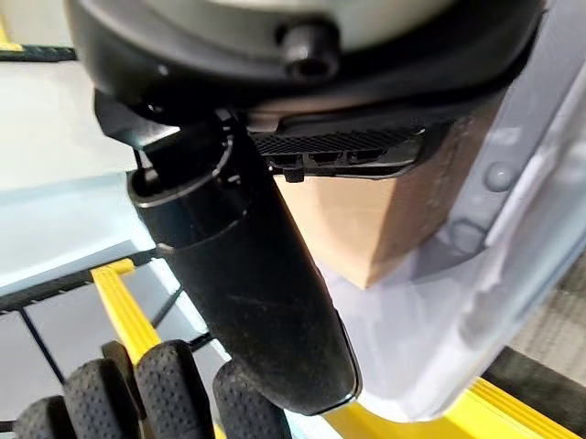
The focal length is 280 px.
Check: pixel [228, 155] nearer than 5 in to camera?
A: Yes B: No
A: Yes
is pixel [278, 127] nearer to camera compared to pixel [19, 417]
A: Yes B: No
A: Yes
Roughly how far is pixel [168, 370] from pixel [236, 420] in the actual scene?
1.1 in
What's the depth to pixel [236, 420]?
A: 17.1 in B: 5.8 in C: 3.4 in D: 10.0 in
C: 3.4 in
Give an estimate of the distance between pixel [561, 314] and pixel [19, 417].
A: 103.3 in B: 199.0 in C: 53.6 in D: 27.8 in
D: 27.8 in
What's the front-to-back distance from pixel [168, 370] to pixel [561, 314], relative to the camera?
A: 26.6 in B: 44.6 in C: 74.7 in D: 15.9 in
D: 15.9 in
Does pixel [171, 366] sit beyond the 2 in mark from the camera?
A: Yes B: No
A: Yes
